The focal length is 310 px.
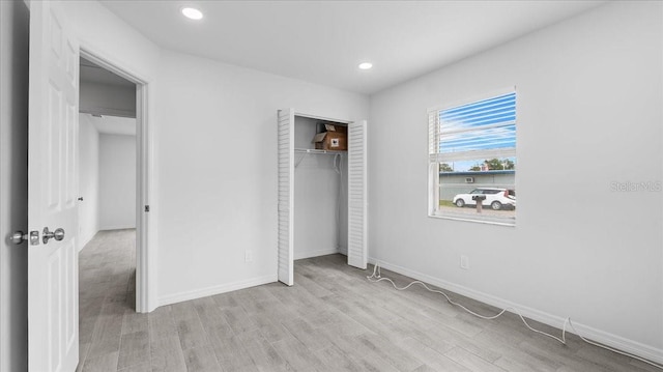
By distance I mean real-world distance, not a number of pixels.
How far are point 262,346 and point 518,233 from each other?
2286mm

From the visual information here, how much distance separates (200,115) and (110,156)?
594 cm

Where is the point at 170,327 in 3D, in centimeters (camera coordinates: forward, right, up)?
(243, -127, -112)

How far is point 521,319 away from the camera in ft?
8.43

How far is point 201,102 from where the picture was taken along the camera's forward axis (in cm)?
305

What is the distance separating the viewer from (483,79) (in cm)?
294

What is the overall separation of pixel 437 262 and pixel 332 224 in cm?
190

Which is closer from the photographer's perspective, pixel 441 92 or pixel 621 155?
pixel 621 155

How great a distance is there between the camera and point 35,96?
1227mm

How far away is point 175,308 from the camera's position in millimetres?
2799

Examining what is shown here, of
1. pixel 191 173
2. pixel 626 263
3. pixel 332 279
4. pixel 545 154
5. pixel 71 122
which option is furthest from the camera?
pixel 332 279

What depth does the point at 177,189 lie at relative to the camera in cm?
293

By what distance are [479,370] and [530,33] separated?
2.60 meters

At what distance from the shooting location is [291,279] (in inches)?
134

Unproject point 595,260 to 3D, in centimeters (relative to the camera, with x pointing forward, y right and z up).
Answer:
(224, 192, -54)

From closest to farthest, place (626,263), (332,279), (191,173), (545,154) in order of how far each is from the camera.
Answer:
(626,263), (545,154), (191,173), (332,279)

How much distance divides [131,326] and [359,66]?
125 inches

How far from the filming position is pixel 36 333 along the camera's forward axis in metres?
1.22

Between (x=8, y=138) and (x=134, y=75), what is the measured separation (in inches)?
55.4

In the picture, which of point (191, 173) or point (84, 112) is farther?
point (84, 112)

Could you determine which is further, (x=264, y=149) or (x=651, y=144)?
(x=264, y=149)

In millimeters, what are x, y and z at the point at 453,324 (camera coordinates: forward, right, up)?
(2482, 980, -1118)

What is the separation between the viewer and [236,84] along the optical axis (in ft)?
10.7
